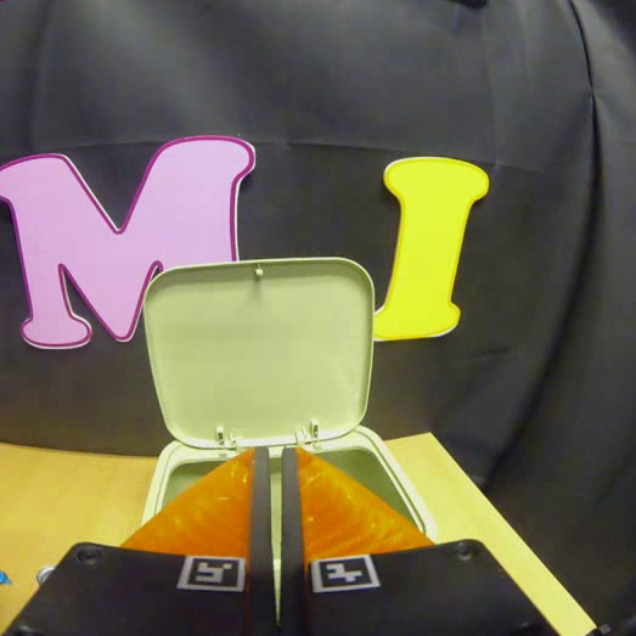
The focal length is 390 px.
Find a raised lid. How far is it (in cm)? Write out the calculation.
Pixel: (260, 350)
Edge pixels: (150, 361), (372, 345)
Span in the image = √((372 - 150)² + (361 - 345)²) = 223 px
Real span ≈ 18.1 cm
Distance from the camera = focal length · real span / span in the image = 390 · 18.1 / 223 = 31.7 cm
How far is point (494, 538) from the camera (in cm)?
39.0
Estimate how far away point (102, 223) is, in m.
0.447
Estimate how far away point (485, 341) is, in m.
0.576
